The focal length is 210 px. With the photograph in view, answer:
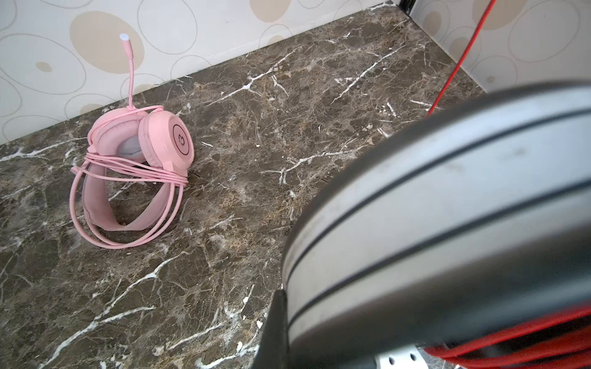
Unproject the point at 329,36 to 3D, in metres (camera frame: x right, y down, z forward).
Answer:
(0.097, -0.366, 0.545)

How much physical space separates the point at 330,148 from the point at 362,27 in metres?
0.37

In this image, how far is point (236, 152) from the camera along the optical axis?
0.42 meters

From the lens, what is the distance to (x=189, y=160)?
14.98 inches

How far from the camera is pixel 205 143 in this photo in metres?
0.43

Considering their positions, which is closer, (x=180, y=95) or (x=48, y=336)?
(x=48, y=336)

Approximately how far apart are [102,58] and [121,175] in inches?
8.30

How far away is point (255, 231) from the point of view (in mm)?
369

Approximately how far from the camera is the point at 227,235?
0.36m

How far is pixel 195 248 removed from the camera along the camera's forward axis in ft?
1.17

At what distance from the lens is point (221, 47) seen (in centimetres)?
48.8

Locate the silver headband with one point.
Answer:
(448, 208)

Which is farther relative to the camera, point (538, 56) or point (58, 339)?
point (538, 56)

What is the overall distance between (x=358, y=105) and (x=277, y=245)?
337 millimetres

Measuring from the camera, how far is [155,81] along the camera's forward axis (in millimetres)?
472

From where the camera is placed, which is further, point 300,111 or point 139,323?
point 300,111

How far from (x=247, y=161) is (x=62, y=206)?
0.34m

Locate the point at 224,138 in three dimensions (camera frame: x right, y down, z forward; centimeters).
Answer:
(-14.2, -9.1, 43.2)
